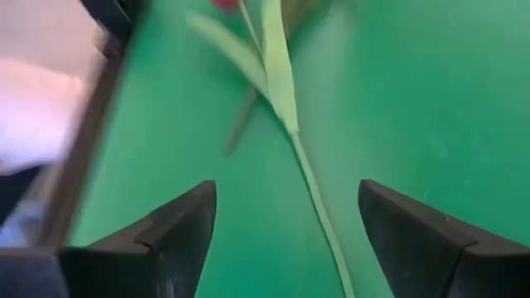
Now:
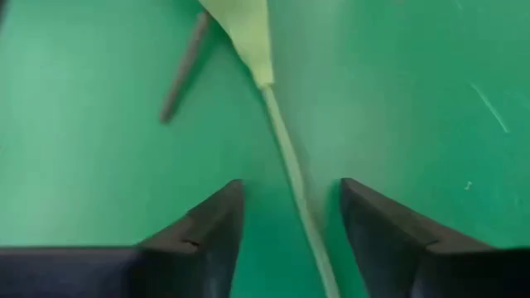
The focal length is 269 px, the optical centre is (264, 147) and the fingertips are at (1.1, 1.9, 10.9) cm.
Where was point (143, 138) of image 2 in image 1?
[213, 168]
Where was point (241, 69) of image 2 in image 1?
[275, 122]
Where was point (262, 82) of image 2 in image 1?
[291, 130]
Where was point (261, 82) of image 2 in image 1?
[292, 132]
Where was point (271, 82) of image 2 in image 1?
[297, 130]
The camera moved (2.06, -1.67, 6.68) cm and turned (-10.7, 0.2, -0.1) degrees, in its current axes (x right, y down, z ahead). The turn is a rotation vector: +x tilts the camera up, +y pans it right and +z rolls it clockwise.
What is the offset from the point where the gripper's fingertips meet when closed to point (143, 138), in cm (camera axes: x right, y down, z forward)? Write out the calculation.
Same point in image 1: (213, 168)
Lens distortion: small
Without the rotation = (213, 168) rotated by (10.7, -0.2, 0.1) degrees = (212, 118)
Shift in x = 212 - 143 = 69 px
Pixels from centre = 212 - 264 = -52 px
Depth = (focal length × move right - pixels from centre × move ahead) / shift = (269 × 2.06 - (-52) × 6.68) / 69 = (554.14 - (-347.36)) / 69 = 901.5 / 69 = 13.1 cm
Right of the camera = (x - centre x) × depth / focal length = (143 - 264) × 13.1 / 269 = -5.9 cm
Down from the camera = (y - centre y) × depth / focal length = (138 - 147) × 13.1 / 269 = -0.4 cm
From the fingertips = (right, down, depth) - fingertips = (-5.9, -0.4, 13.1) - (1.1, 1.9, 10.9) = (-7.0, -2.3, 2.2) cm
Is that point where the fingertips would close? no
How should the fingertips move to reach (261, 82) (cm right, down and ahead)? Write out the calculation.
Same point in image 1: (292, 132)
Lens distortion: small
Without the rotation = (292, 132) rotated by (10.7, -0.2, 0.1) degrees = (292, 81)
Shift in x = 292 - 261 = 31 px
Pixels from centre = 292 - 264 = 28 px
Depth = (focal length × move right - pixels from centre × move ahead) / shift = (269 × 2.06 - 28 × 6.68) / 31 = (554.14 - 187.04) / 31 = 367.1 / 31 = 11.8 cm
Right of the camera = (x - centre x) × depth / focal length = (261 - 264) × 11.8 / 269 = -0.1 cm
Down from the camera = (y - centre y) × depth / focal length = (82 - 147) × 11.8 / 269 = -2.9 cm
From the fingertips = (right, down, depth) - fingertips = (-0.1, -2.9, 11.8) - (1.1, 1.9, 10.9) = (-1.2, -4.8, 0.9) cm
Is that point where the fingertips would close? no
